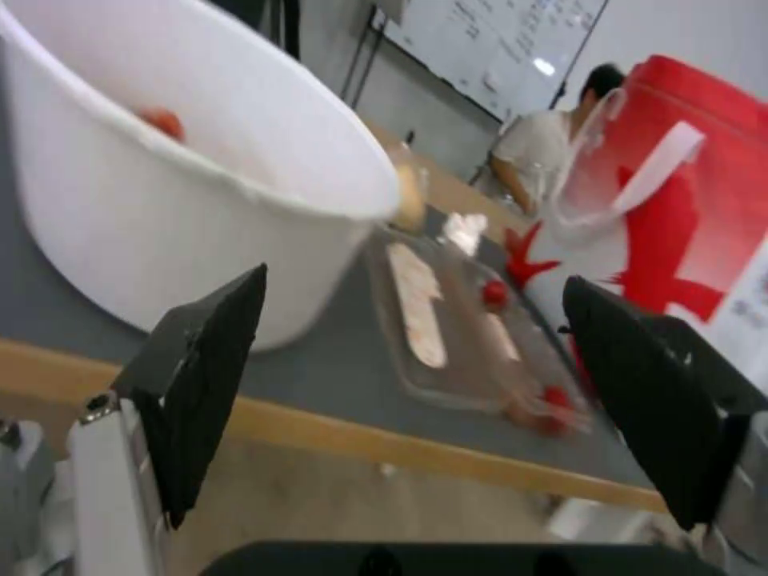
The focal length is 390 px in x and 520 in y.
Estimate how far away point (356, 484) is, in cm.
125.3
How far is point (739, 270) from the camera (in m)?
0.37
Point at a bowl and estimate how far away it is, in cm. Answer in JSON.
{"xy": [183, 177], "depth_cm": 16.8}
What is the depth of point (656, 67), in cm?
39.4
